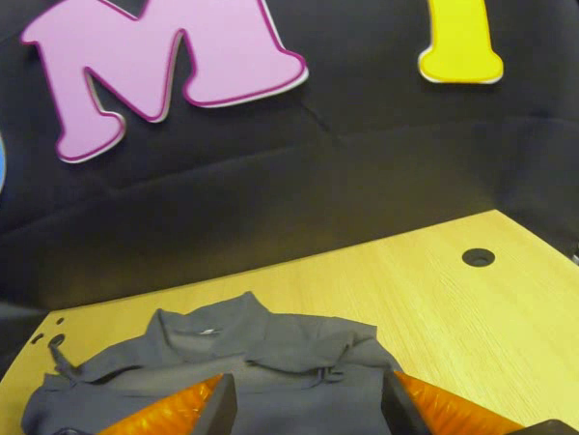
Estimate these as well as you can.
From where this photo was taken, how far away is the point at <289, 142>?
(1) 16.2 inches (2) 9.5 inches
1
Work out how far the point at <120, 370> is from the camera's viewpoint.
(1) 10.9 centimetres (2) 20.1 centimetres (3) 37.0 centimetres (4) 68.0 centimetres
3
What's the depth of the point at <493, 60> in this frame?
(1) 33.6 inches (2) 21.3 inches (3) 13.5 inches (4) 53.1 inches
3
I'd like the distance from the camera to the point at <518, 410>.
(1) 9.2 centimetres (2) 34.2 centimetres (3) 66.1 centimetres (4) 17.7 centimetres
4
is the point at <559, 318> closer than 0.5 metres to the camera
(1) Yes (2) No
1
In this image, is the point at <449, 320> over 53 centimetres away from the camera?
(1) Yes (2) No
2
